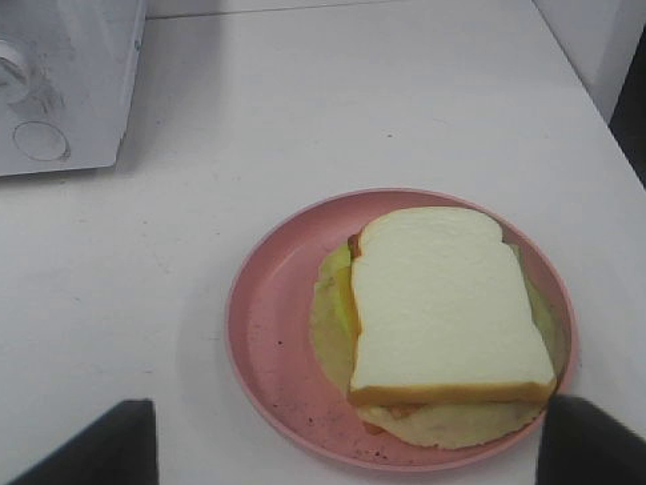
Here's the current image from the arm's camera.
Lining up the fingers on the smooth white round plastic knob at (3, 71) means moving them 209 mm left and 40 mm up.
Given the round button at (37, 139) and the pink plate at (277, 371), the closer one to the gripper is the pink plate.
The photo places the sandwich at a depth of 366 mm.
Laterally, the sandwich lies away from the gripper tips by 50 mm right.
